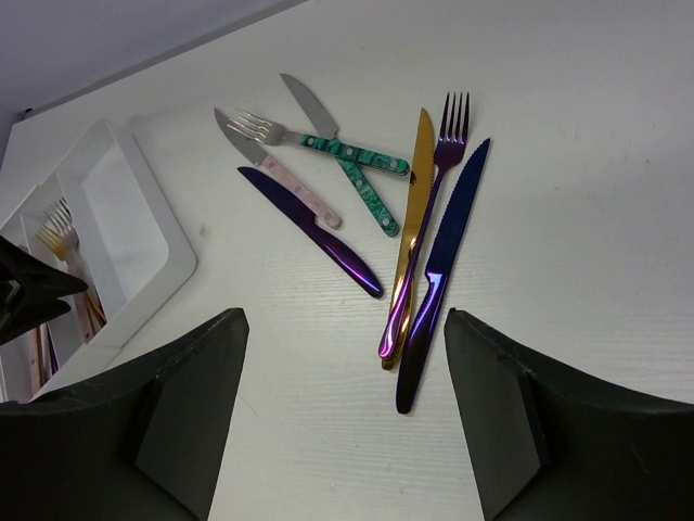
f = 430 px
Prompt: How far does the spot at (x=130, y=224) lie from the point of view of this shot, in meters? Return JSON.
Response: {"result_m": 0.496}

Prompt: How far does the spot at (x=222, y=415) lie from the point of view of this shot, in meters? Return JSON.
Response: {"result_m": 0.122}

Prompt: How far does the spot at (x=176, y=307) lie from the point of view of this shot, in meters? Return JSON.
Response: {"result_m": 0.432}

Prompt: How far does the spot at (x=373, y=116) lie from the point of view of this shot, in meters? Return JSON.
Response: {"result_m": 0.383}

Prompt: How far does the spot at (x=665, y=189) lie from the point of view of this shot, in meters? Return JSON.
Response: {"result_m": 0.265}

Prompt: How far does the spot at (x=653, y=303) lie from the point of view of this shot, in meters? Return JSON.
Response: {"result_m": 0.252}

